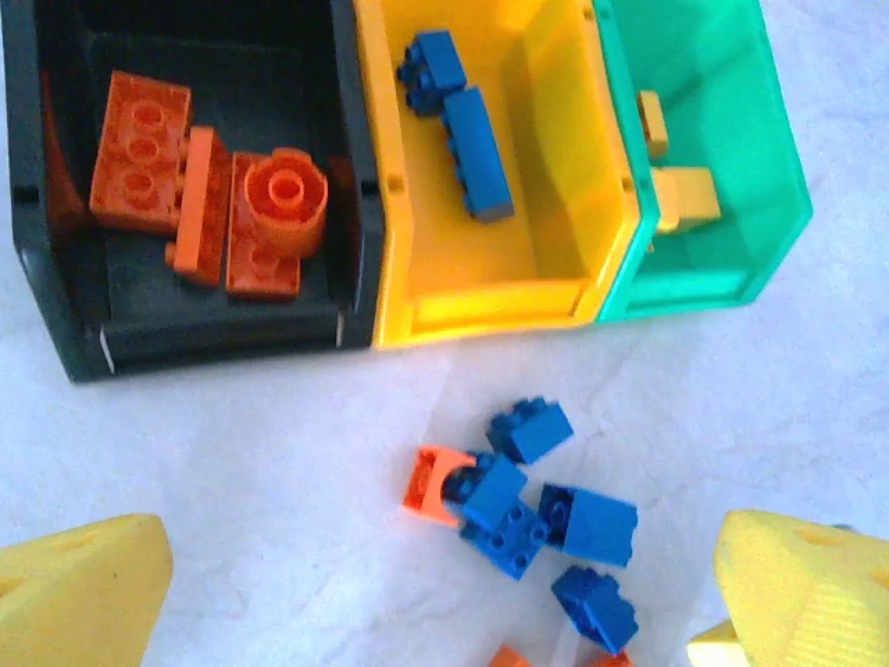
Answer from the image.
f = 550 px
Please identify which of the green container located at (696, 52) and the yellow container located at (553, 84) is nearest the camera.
yellow container
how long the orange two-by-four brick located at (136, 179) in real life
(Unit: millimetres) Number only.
68
